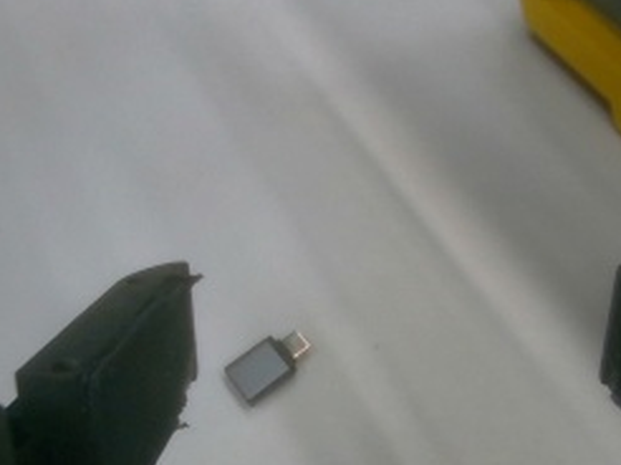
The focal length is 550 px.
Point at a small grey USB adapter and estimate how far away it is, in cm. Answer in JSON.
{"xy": [263, 365], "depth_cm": 17.5}
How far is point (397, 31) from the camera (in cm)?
26.2
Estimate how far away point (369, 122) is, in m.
0.232
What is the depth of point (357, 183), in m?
0.216
